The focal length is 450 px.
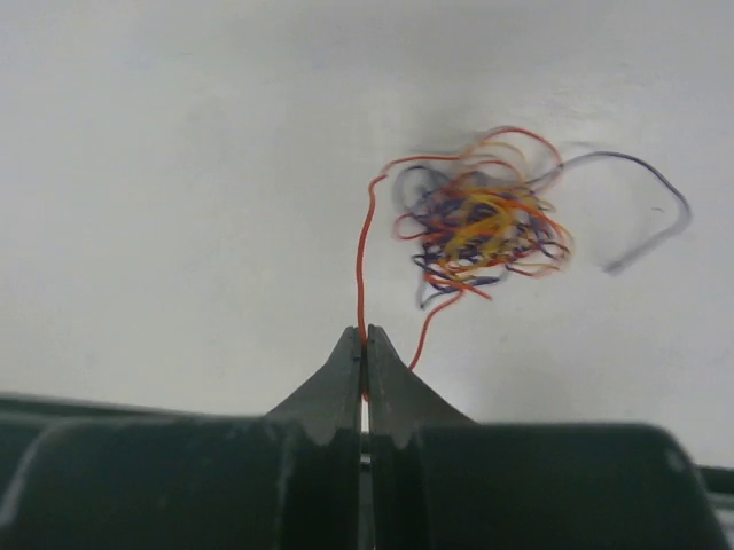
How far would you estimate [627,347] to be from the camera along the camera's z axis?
0.298 meters

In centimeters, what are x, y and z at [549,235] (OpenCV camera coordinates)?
(11.6, -2.9, 27.7)

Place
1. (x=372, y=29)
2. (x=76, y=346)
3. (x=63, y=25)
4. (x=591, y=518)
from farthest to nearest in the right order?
(x=76, y=346), (x=63, y=25), (x=372, y=29), (x=591, y=518)

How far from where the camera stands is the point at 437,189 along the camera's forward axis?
0.276 m

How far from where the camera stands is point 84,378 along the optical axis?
379 millimetres

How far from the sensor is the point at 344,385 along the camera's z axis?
9.3cm

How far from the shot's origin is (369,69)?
0.847 feet

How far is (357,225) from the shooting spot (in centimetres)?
29.1

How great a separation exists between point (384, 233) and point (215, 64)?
14.8 centimetres

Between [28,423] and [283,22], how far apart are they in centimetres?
41.3

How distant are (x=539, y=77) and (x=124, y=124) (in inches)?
10.39

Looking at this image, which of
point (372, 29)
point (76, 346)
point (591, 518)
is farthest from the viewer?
point (76, 346)

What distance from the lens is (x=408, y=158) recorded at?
10.71 inches

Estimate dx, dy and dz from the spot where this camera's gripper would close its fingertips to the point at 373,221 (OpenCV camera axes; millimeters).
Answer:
(7, -57, 140)

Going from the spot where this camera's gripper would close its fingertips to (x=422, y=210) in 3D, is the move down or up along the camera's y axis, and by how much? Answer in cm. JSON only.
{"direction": "up", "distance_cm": 6.3}

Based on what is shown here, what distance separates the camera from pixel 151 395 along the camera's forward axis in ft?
1.230

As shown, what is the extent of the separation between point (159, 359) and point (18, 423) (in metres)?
0.173

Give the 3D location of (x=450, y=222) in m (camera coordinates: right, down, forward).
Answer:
(0.054, -0.037, 0.280)

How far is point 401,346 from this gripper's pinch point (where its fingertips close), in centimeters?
17.7

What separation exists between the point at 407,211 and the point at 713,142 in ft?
0.589

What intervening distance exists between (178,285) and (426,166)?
202 millimetres

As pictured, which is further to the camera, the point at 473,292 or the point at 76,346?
the point at 76,346

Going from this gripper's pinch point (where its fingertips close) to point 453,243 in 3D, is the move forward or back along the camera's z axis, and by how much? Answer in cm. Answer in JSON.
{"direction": "forward", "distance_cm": 13.4}

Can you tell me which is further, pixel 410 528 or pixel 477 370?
pixel 477 370

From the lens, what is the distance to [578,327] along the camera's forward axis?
0.975 ft

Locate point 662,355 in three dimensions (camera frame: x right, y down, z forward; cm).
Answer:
(20.2, 5.0, 29.7)

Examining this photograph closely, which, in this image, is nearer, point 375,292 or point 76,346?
point 375,292
